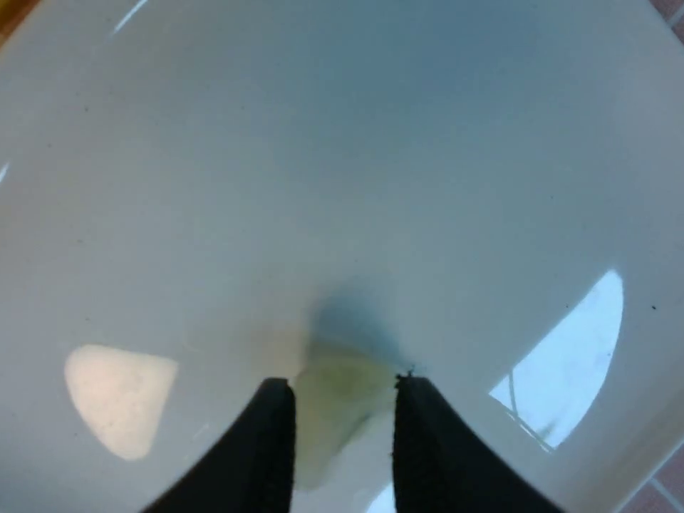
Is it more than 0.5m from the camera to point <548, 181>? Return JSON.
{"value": false}
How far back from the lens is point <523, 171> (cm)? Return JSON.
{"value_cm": 21.2}
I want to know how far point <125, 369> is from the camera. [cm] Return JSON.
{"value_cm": 19.3}
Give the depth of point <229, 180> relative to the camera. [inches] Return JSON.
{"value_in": 7.5}
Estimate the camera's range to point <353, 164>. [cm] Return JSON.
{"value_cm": 19.9}
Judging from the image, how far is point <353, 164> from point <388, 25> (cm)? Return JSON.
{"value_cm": 4.2}
